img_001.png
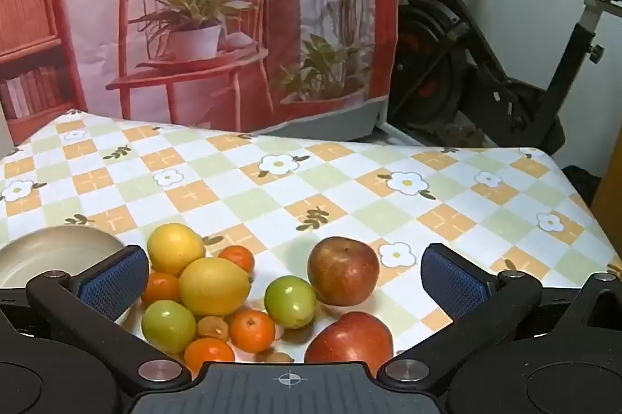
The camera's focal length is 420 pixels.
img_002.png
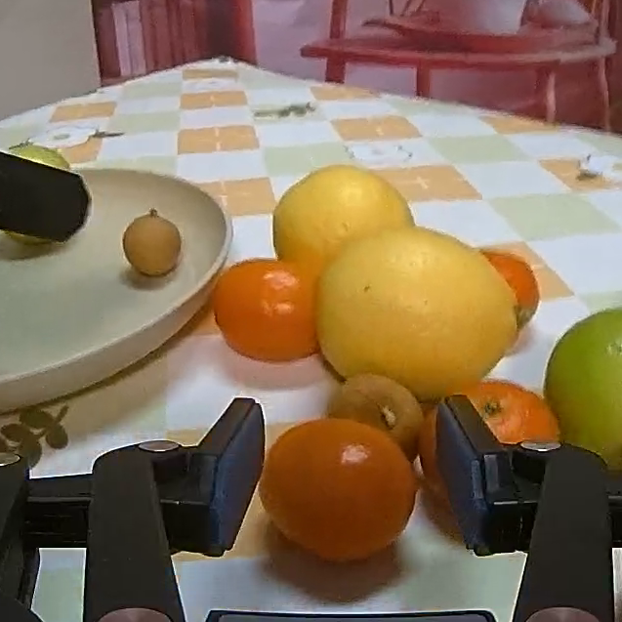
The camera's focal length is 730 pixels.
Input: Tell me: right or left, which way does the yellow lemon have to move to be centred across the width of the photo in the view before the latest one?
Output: right
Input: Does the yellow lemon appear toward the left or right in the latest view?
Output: right
